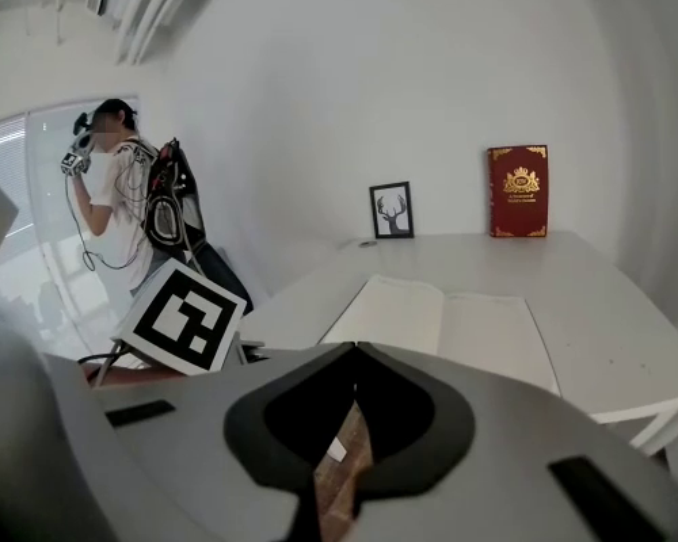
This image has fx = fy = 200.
Locate a notebook with one point. Answer missing if you can't see it.
Answer:
(446,323)
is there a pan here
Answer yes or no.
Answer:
no
In this picture, how far from the camera is the spot at pixel (483,292)? Use a full sentence.
Answer:
From where the picture was taken, the spot at pixel (483,292) is about 32.5 centimeters away.
Next: the spot at pixel (213,343) or the spot at pixel (459,319), which is closer to the camera? Use a full sentence.
Answer:
Of the spot at pixel (213,343) and the spot at pixel (459,319), the one in front from the camera's view is the spot at pixel (213,343).
